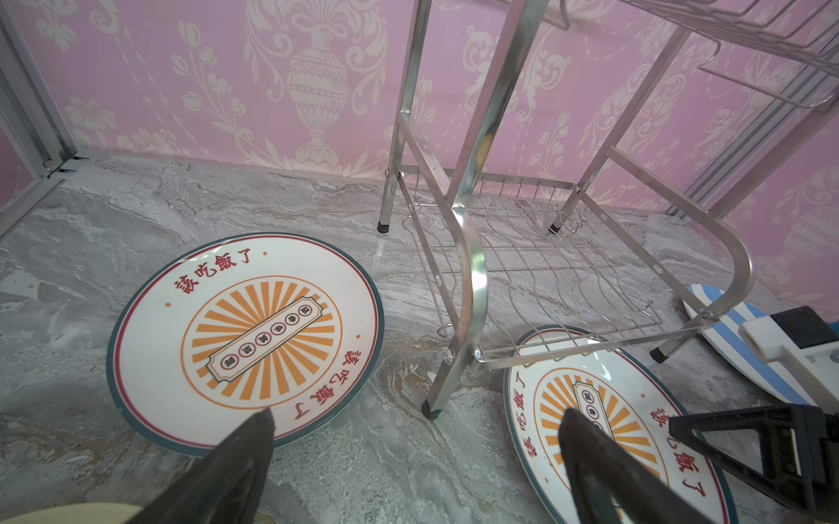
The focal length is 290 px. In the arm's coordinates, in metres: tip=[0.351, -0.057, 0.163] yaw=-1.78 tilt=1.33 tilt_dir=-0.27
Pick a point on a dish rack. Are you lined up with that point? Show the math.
Dish rack: pixel (502, 233)
Spot straight below the gripper: (356, 521)
Error right in the picture ≈ 0.182 m
Error up in the picture ≈ 0.343 m
Picture right, in the arm's axes = (cos(yaw), sin(yaw)) = (cos(-1.78), sin(-1.78)) = (-0.208, -0.978)
Picture up, in the arm's axes = (-sin(yaw), cos(yaw)) = (0.978, -0.208)
Move = error right * picture right + error up * picture up = 0.182 * (-0.208, -0.978) + 0.343 * (0.978, -0.208) = (0.298, -0.249) m
Goal = tip + move = (0.351, -0.057) + (0.298, -0.249) = (0.649, -0.306) m
Distance to move = sqrt(0.298^2 + (-0.249)^2) = 0.388 m
Lined up (within 0.02 m)? 0.388 >= 0.02, so no
